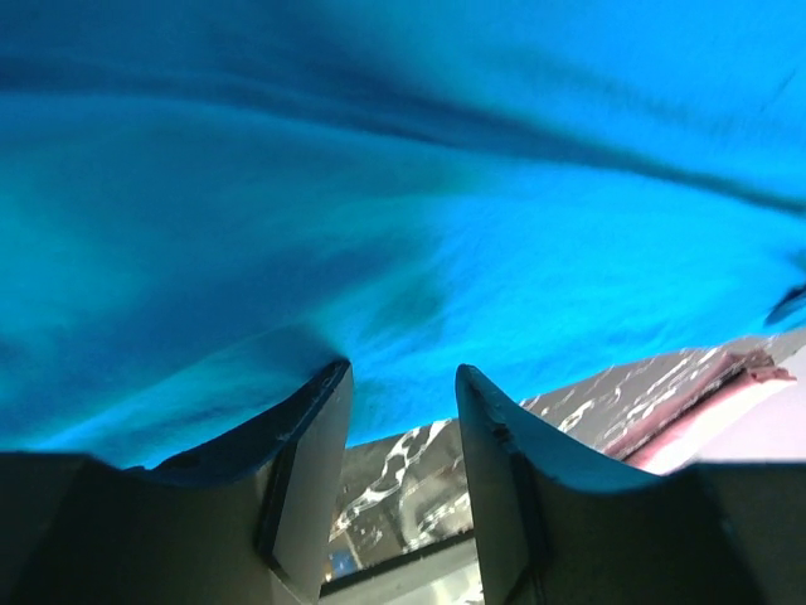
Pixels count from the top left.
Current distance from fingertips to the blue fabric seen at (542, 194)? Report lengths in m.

0.066

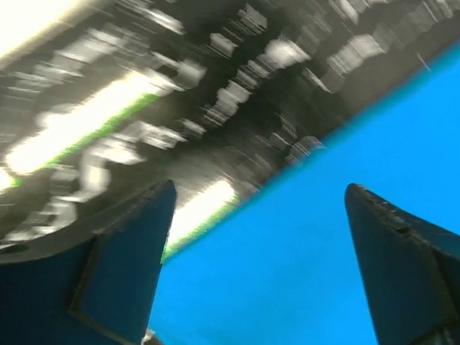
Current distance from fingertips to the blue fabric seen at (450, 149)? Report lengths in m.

0.269

